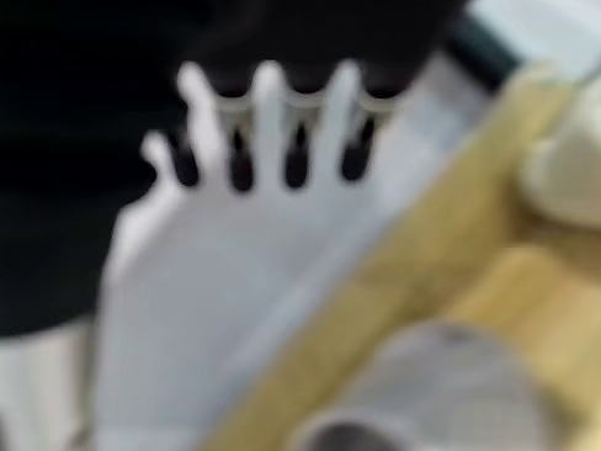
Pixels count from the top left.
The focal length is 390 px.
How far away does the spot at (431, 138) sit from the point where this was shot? 52.5 centimetres
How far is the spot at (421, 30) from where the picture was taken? 8.5 centimetres
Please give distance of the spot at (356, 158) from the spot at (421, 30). 7.6 centimetres
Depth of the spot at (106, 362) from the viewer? 40.0 centimetres
